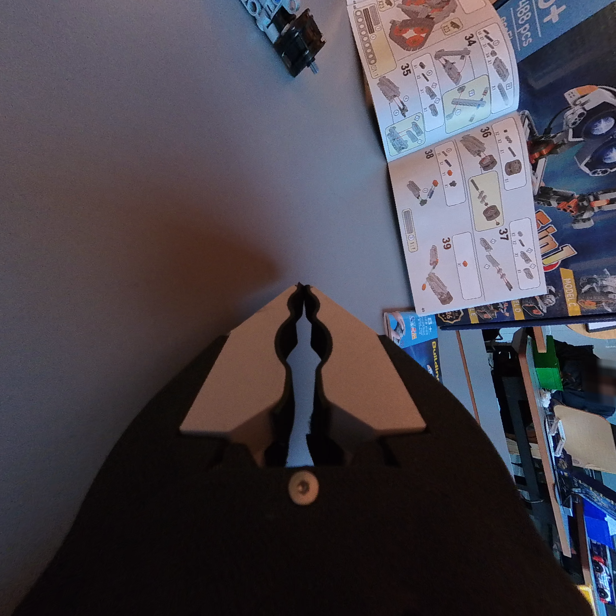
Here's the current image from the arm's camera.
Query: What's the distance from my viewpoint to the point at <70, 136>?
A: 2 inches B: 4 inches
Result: B
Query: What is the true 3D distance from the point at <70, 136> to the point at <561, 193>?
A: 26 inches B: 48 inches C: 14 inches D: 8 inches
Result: C
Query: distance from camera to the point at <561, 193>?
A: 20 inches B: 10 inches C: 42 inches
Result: B
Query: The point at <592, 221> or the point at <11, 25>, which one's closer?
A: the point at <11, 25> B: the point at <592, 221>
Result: A
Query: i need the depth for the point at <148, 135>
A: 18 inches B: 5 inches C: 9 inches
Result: B
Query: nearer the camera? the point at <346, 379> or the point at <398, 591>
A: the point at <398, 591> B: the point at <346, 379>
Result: A
